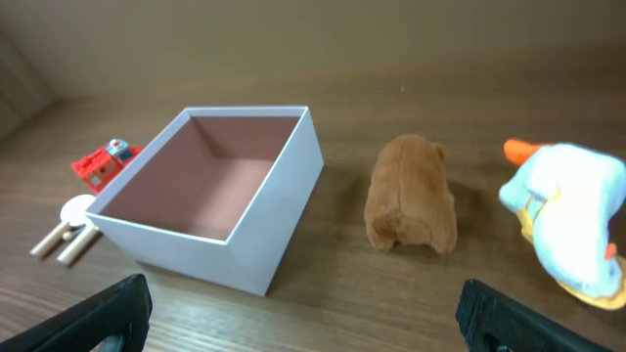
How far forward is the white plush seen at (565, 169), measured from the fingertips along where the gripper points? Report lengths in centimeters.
Roughly 15.2 centimeters.
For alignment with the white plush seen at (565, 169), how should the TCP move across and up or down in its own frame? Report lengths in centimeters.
Right by 19.6 centimeters, down by 2.6 centimeters.
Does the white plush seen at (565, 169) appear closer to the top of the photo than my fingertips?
Yes.
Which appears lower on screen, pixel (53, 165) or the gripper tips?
The gripper tips.
